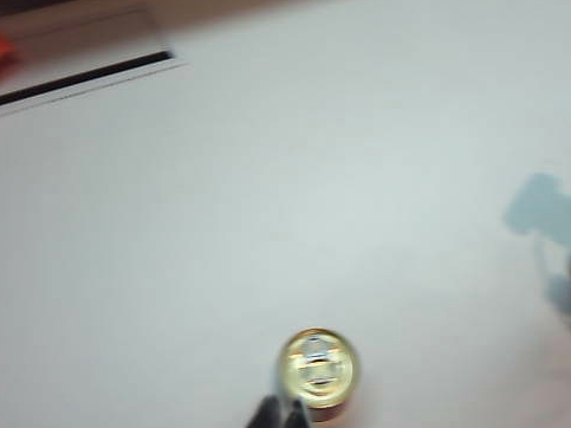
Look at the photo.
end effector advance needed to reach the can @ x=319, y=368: 17.3cm
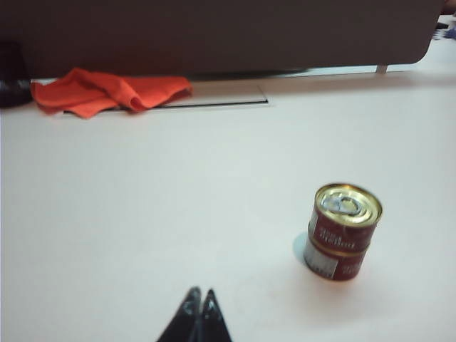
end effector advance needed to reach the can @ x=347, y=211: 15.2cm
